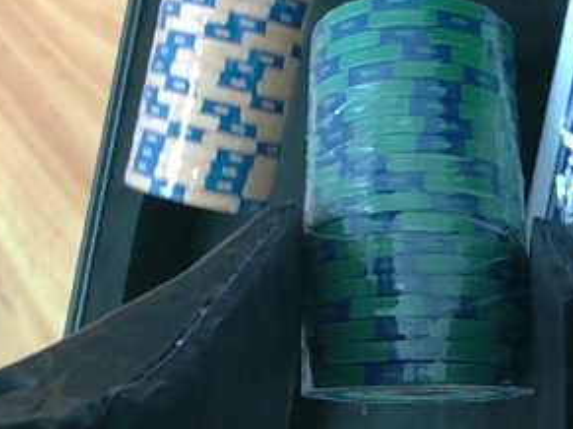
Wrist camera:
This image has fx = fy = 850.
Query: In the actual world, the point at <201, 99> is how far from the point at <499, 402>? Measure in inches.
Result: approximately 3.6 inches
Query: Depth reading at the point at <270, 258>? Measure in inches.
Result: approximately 5.0 inches
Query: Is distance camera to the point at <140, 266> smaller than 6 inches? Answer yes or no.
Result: no
